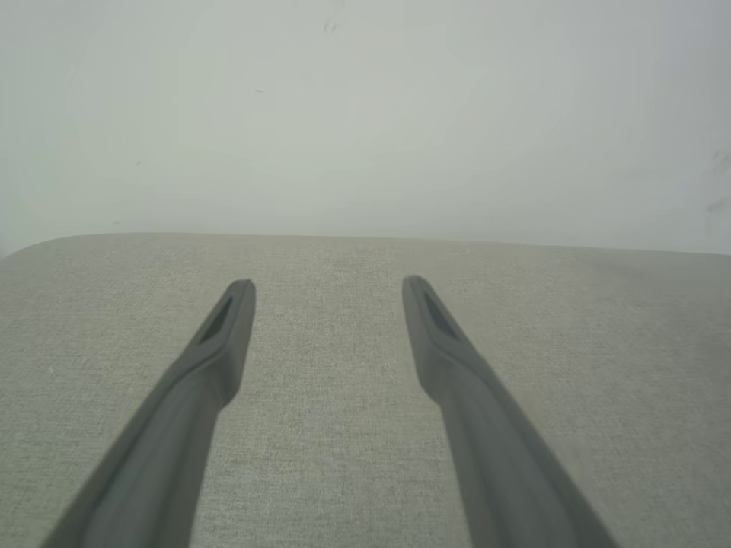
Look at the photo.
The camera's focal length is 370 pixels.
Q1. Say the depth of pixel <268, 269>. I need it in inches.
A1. 15.9 in.

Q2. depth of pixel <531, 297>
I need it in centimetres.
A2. 38.7 cm.

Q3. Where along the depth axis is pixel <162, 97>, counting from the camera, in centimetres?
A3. 55.5 cm.

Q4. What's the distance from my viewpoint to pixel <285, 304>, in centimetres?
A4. 34.4 cm.

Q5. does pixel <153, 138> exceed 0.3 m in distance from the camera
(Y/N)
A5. Y.

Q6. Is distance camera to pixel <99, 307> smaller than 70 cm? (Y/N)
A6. Y.

